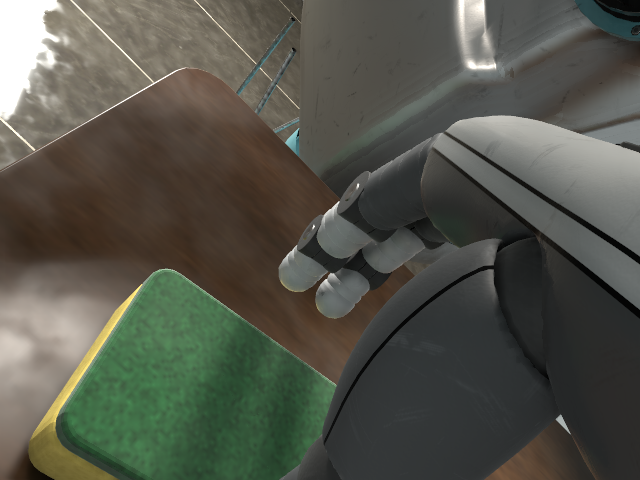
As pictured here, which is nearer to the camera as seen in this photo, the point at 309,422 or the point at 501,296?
the point at 501,296

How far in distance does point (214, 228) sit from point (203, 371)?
0.296 feet

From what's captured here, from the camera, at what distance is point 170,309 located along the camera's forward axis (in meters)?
0.19

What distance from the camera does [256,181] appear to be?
0.30m

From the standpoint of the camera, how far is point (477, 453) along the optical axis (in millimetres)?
86

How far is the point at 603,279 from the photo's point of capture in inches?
2.67

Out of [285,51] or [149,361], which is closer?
[149,361]

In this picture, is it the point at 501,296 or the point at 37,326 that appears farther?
the point at 37,326

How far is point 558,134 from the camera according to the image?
0.10 meters

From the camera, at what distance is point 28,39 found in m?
1.27

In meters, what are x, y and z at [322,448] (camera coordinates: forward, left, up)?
(0.103, 0.000, -0.036)

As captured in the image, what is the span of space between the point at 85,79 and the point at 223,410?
1299mm

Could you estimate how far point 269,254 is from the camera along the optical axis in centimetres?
27.6

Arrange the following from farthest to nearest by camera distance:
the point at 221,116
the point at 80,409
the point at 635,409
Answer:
1. the point at 221,116
2. the point at 80,409
3. the point at 635,409

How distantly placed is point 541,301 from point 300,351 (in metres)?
0.19

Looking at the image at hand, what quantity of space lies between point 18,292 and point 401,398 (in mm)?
154

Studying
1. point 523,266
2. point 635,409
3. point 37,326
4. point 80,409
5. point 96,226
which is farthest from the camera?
point 96,226

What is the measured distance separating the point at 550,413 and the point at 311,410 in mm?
130

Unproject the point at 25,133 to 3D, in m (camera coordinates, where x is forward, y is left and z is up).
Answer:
(1.150, 0.570, 0.206)

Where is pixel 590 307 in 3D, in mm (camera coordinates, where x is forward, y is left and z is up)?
(68, -31, -8)

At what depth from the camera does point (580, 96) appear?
14.77 inches

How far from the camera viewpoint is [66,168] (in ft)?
0.75

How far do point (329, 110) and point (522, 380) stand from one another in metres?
0.42
